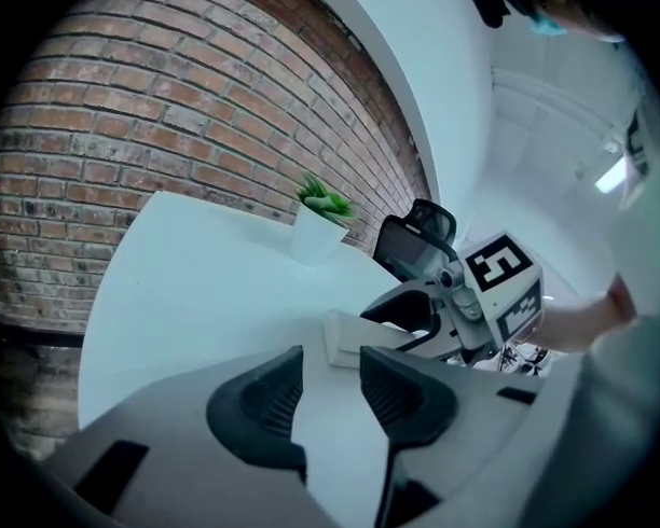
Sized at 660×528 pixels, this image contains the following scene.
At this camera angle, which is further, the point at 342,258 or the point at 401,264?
the point at 401,264

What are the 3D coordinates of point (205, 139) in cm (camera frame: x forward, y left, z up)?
(30.8, 33.1, 33.0)

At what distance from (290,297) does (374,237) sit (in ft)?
3.479

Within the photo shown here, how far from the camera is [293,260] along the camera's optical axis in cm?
30.6

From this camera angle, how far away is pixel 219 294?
14.6cm

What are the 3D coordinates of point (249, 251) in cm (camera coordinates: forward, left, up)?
(24.7, 12.9, 2.0)

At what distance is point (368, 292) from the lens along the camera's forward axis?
36.1cm

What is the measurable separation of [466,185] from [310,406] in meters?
2.533

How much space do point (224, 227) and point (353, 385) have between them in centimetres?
31.2

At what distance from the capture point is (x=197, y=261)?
0.536ft

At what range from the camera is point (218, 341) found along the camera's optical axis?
0.107 metres

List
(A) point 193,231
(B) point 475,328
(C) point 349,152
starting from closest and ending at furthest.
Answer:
(B) point 475,328, (A) point 193,231, (C) point 349,152

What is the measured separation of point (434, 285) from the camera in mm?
184

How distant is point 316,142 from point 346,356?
0.640 m

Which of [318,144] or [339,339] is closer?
[339,339]

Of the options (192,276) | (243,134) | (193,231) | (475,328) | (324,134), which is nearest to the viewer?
(475,328)

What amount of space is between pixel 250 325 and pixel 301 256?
18.3 cm

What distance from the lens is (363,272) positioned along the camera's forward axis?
49.0 cm

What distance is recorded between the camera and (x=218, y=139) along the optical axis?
329mm

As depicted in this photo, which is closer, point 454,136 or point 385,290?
point 385,290

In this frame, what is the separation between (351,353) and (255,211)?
1.806 ft

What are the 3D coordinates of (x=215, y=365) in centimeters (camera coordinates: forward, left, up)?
(9.0, 8.1, -7.1)

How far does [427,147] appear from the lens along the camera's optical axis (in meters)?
0.693
